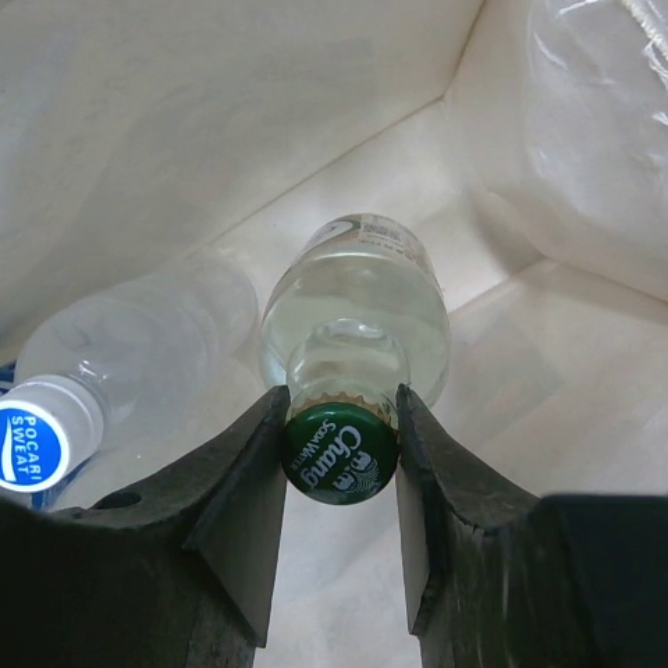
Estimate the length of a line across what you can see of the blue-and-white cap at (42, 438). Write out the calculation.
True span ≈ 2.9 cm
Opposite edges: (6, 394), (69, 472)
Span in the image = √((69 − 6)² + (472 − 394)²) = 100 px
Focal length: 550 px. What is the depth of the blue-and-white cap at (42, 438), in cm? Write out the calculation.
Distance from the camera = focal length × true span / span in the image = 550 × 2.9 / 100 = 15.9 cm
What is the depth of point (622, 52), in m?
0.121
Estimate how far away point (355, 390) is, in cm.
12.7
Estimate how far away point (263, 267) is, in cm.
35.2
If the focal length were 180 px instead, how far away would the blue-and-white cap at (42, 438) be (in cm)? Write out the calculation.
Distance from the camera = focal length × true span / span in the image = 180 × 2.9 / 100 = 5.2 cm
